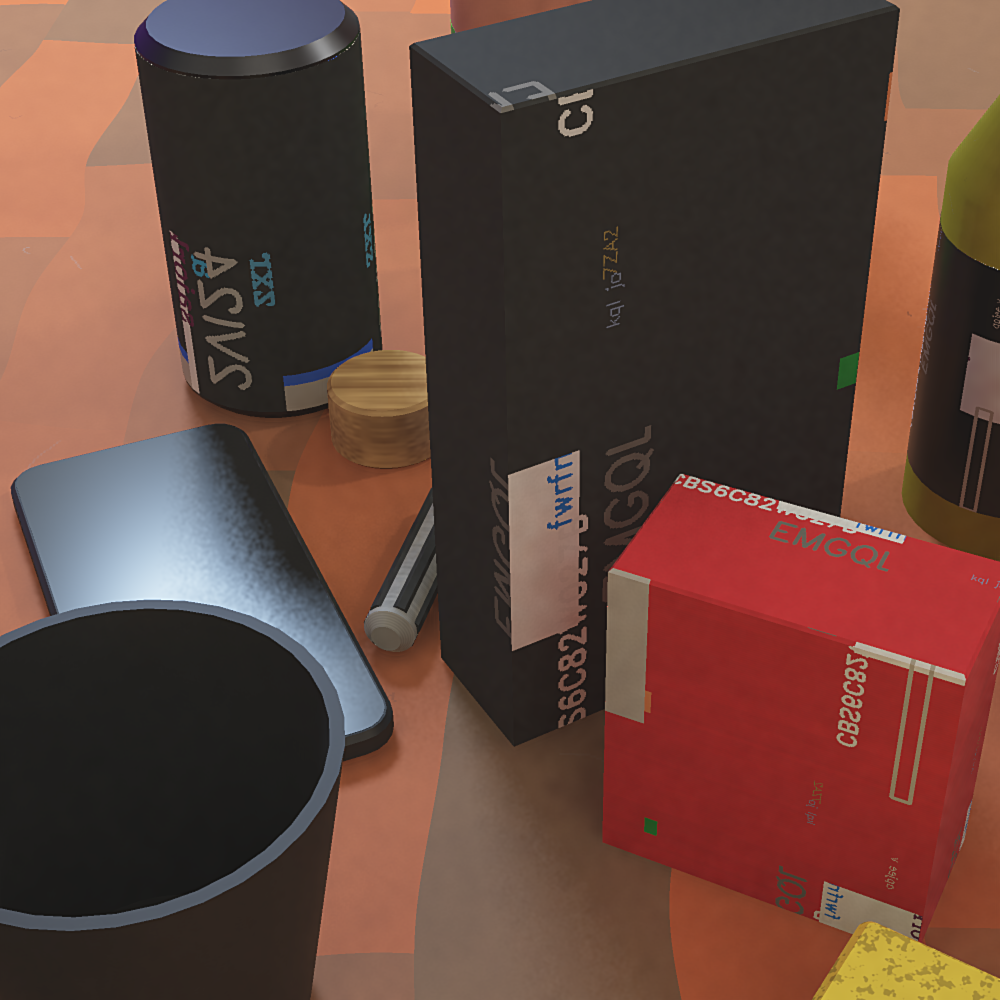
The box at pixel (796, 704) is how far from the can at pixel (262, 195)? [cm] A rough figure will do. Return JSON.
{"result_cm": 24}

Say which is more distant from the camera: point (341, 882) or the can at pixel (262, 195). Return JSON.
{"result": "can at pixel (262, 195)"}

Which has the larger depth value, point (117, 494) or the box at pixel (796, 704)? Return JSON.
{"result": "point (117, 494)"}

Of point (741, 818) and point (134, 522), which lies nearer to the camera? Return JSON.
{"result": "point (741, 818)"}

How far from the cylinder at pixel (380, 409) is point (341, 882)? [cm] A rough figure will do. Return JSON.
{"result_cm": 17}

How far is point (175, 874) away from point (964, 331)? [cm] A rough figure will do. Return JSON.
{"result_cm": 25}

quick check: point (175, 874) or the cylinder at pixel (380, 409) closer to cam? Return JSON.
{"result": "point (175, 874)"}

